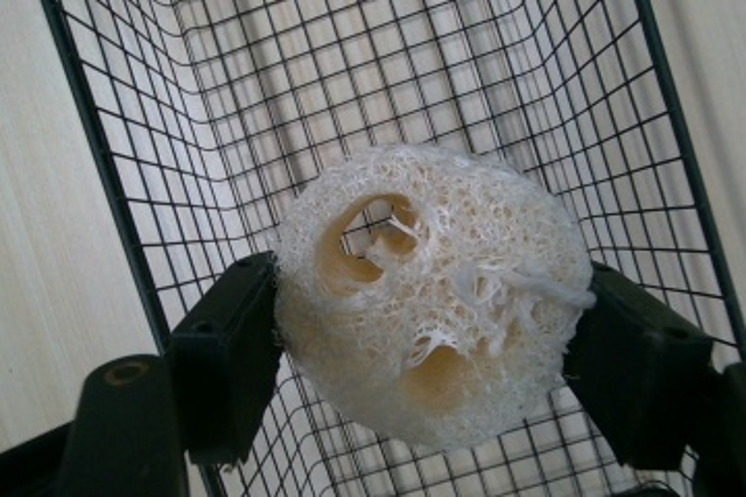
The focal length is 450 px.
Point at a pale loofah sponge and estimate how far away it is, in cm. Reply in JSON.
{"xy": [425, 326], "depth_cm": 7.4}
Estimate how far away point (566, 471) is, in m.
0.196
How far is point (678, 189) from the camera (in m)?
0.185
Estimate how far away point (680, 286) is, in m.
0.188
